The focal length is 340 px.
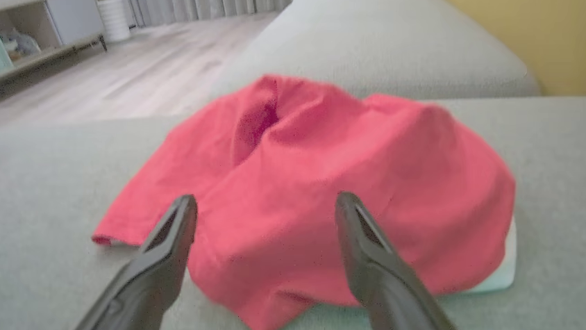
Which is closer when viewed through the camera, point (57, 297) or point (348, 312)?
point (348, 312)

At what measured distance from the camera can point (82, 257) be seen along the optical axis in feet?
0.696

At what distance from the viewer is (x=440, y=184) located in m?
0.175

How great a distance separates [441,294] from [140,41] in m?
3.297

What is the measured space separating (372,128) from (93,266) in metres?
0.190

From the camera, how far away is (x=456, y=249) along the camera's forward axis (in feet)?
0.543

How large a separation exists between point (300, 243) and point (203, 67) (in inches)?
79.16

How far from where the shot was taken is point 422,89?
0.546 meters

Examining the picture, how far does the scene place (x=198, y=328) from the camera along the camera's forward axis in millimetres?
166

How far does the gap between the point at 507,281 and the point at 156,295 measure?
0.574 feet

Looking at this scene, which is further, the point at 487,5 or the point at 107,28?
the point at 107,28

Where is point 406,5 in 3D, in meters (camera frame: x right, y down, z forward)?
(0.296, -0.418, 0.939)

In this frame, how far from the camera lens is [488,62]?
57.0 centimetres

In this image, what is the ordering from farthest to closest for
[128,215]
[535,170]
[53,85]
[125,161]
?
[53,85], [125,161], [535,170], [128,215]

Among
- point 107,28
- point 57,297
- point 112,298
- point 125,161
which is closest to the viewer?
point 112,298

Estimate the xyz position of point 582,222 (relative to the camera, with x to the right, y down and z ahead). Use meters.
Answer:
(0.168, 0.034, 0.208)

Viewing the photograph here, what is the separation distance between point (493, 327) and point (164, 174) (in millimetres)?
206

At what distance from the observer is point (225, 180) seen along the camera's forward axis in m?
0.188

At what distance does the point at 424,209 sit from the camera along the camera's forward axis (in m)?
0.165

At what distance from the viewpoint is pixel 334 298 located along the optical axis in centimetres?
15.7

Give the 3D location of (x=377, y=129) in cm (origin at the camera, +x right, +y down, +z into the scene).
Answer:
(4.2, -1.8, 17.8)

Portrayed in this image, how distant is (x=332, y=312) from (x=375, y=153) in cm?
8.0

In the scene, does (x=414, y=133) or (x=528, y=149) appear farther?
(x=528, y=149)
